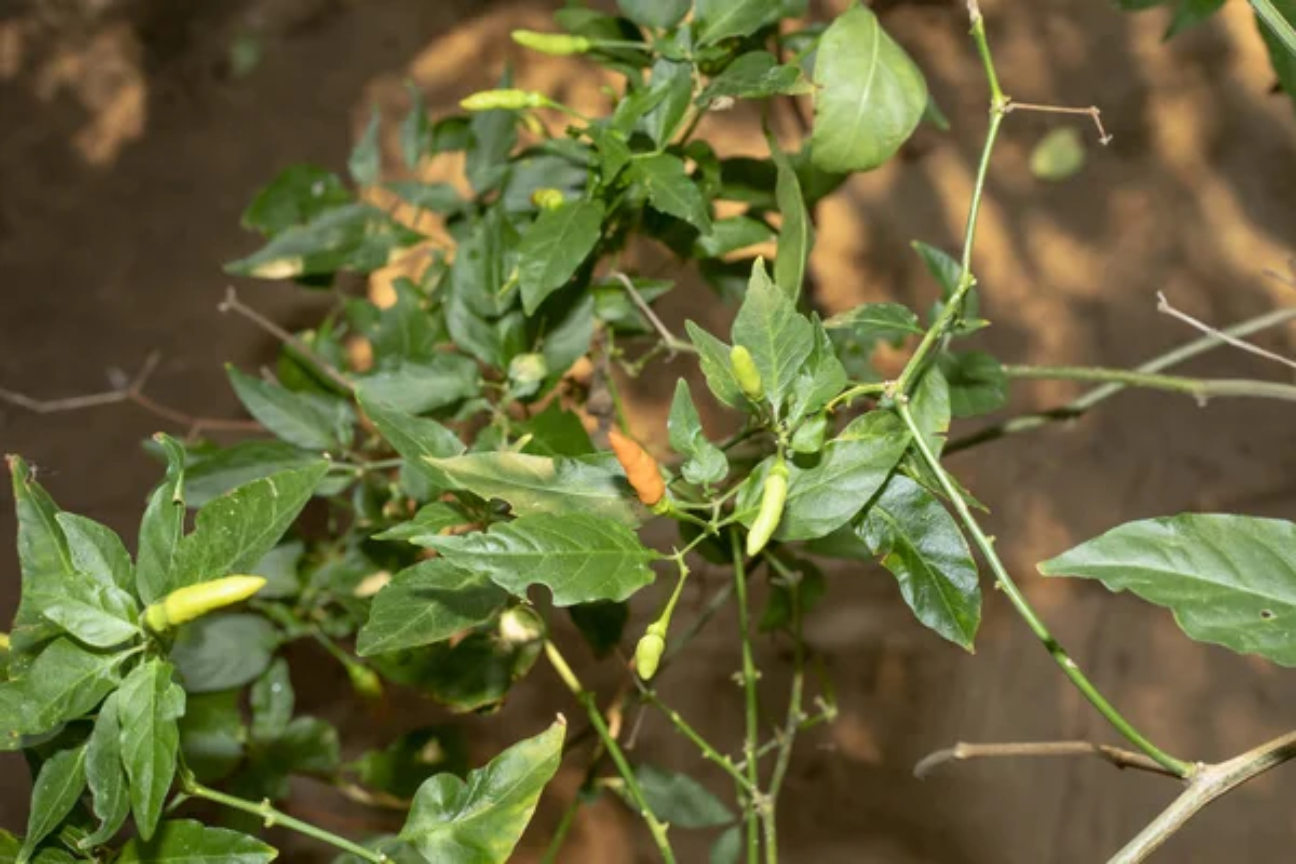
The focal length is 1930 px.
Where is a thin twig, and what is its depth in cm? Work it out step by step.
Pixel: (1037, 750)
Opposite edges: (923, 757), (1176, 776)
Span in the image = √((1176 - 923)² + (776 - 757)²) = 254 px
Actual span ≈ 7.0 cm
Distance = focal length × actual span / span in the image = 1930 × 7.0 / 254 = 53.2 cm
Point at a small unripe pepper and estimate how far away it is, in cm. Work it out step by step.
Pixel: (199, 601)
Opposite edges: (145, 621), (264, 579)
Span in the image = √((264 - 145)² + (621 - 579)²) = 126 px
Actual span ≈ 3.0 cm
Distance = focal length × actual span / span in the image = 1930 × 3.0 / 126 = 46.0 cm
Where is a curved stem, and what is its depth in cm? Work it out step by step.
Pixel: (1031, 614)
Opposite edges: (897, 402), (1173, 774)
Span in the image = √((1173 - 897)² + (774 - 402)²) = 463 px
Actual span ≈ 11.1 cm
Distance = focal length × actual span / span in the image = 1930 × 11.1 / 463 = 46.3 cm
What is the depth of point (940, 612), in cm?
48.4
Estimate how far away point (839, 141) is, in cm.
55.4
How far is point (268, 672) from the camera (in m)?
0.684
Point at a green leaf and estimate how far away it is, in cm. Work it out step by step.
Pixel: (556, 556)
Opposite edges: (433, 547), (653, 560)
Span in the image = √((653 - 433)² + (560 - 547)²) = 220 px
Actual span ≈ 5.2 cm
Distance = focal length × actual span / span in the image = 1930 × 5.2 / 220 = 45.6 cm
